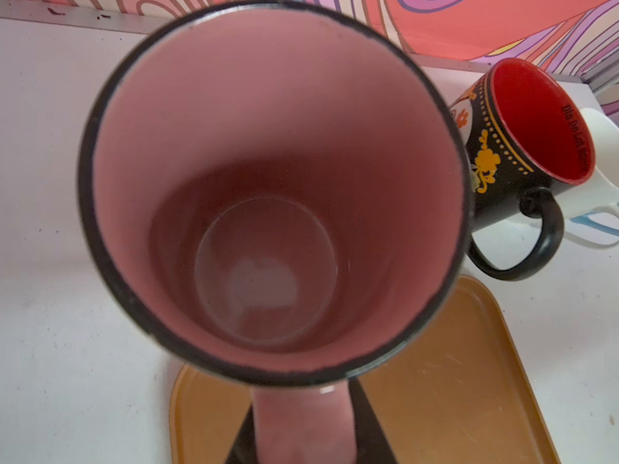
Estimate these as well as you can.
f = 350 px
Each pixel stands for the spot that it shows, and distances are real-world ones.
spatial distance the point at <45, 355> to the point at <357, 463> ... 7.6 inches
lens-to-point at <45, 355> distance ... 7.5 inches
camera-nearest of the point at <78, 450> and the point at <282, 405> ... the point at <282, 405>
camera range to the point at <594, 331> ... 14.5 inches
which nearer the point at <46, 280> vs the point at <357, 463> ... the point at <357, 463>
